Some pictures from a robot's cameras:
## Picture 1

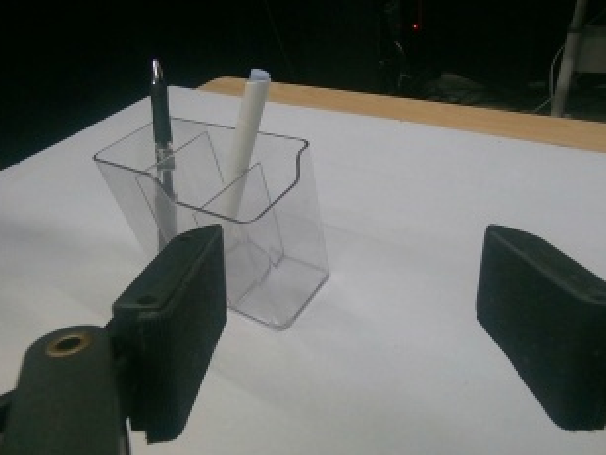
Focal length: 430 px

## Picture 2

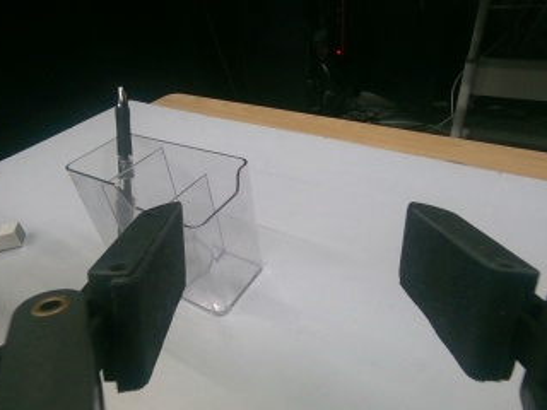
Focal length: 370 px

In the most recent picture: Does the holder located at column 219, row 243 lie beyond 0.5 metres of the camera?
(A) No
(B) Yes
A

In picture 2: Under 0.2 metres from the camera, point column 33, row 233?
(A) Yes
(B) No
B

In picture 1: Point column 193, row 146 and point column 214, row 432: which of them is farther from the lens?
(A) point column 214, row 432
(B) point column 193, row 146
B

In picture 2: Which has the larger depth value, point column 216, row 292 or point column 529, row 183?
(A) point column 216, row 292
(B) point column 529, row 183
B

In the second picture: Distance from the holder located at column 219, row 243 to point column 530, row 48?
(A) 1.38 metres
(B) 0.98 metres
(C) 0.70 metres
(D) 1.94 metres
D

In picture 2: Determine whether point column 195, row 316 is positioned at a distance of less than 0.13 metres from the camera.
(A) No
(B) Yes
A

